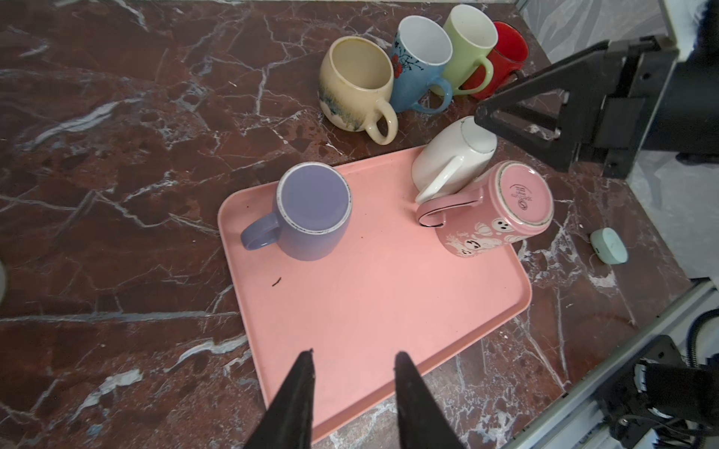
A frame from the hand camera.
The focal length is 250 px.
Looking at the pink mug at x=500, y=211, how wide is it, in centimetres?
roughly 7.8 cm

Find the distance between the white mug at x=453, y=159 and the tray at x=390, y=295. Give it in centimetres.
roughly 17.8 cm

